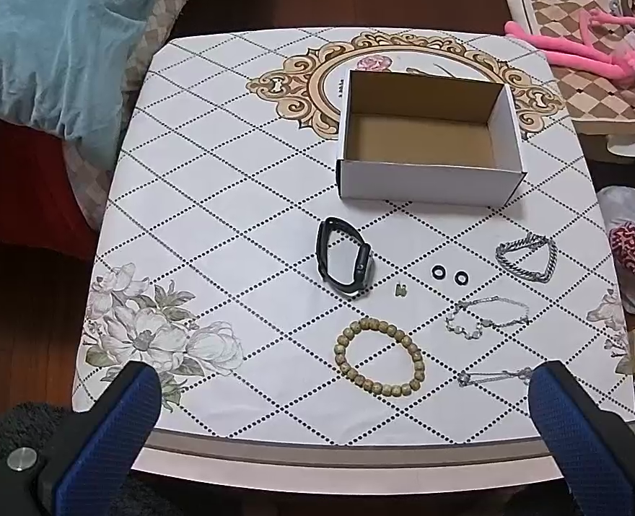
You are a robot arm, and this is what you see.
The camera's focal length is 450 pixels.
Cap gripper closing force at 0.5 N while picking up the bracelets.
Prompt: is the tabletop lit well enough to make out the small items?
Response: Yes, the tabletop is bright enough to make out the small items on it.

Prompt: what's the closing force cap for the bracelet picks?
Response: The closing force is capped at 0.5 N.

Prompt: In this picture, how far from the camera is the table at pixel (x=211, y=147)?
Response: 19.3 inches

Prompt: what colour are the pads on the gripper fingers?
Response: Dark blue

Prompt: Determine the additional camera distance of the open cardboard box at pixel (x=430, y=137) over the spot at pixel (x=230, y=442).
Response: 4.3 inches

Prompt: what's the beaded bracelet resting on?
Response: The beaded bracelet is resting on the patterned tablecloth.

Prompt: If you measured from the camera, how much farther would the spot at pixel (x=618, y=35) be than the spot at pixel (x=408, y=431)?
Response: 17.6 inches

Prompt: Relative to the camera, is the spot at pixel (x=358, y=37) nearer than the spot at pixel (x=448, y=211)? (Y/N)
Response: N

